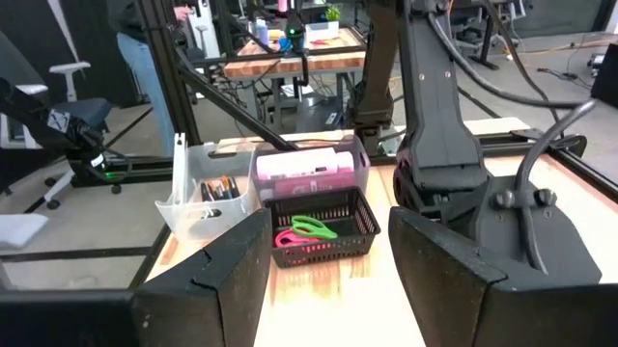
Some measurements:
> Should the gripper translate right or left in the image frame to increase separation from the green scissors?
Right
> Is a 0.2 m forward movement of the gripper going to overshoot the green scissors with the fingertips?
No
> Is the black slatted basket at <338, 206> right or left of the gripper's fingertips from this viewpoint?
Right
